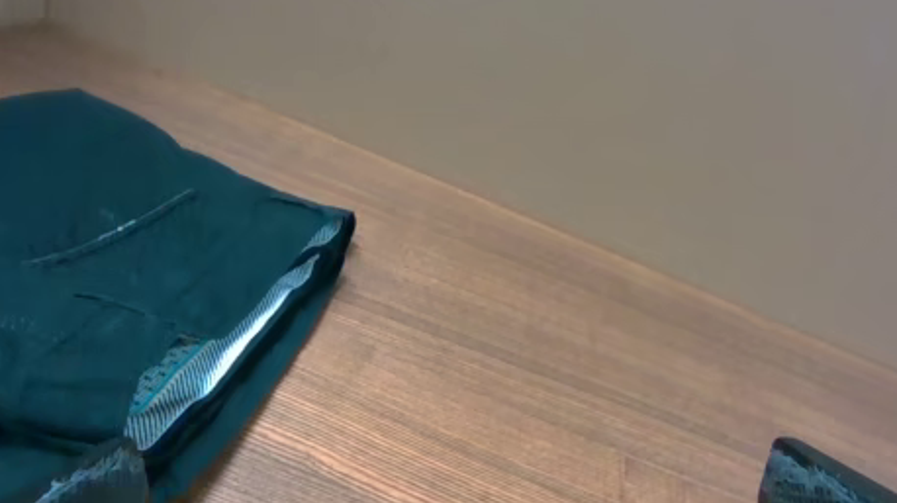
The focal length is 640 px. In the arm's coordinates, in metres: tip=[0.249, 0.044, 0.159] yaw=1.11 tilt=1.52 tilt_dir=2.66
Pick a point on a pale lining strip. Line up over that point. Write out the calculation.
Pale lining strip: at (224, 363)
Spot straight below the gripper: below the picture
Offset right in the picture ≈ -0.065 m
Offset up in the picture ≈ 0.175 m
Picture right, in the arm's axes = (cos(yaw), sin(yaw)) = (cos(1.11), sin(1.11)) = (0.445, 0.896)
Picture up, in the arm's axes = (-sin(yaw), cos(yaw)) = (-0.896, 0.445)
Move = offset right * picture right + offset up * picture up = -0.065 * (0.445, 0.896) + 0.175 * (-0.896, 0.445) = (-0.186, 0.020) m
Goal = tip + move = (0.249, 0.044) + (-0.186, 0.020) = (0.063, 0.064) m
Length of the move = sqrt((-0.186)^2 + 0.020^2) = 0.187 m
Lined up before the move (within 0.02 m)? 0.187 >= 0.02, so no
